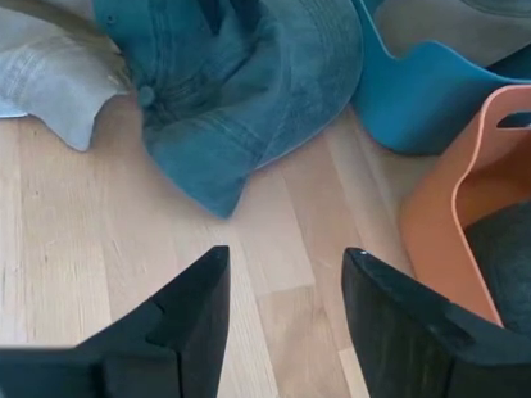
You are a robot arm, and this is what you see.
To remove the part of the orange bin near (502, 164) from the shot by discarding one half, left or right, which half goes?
Right.
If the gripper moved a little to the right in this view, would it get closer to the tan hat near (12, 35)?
No.
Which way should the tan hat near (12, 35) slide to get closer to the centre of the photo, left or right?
Right.
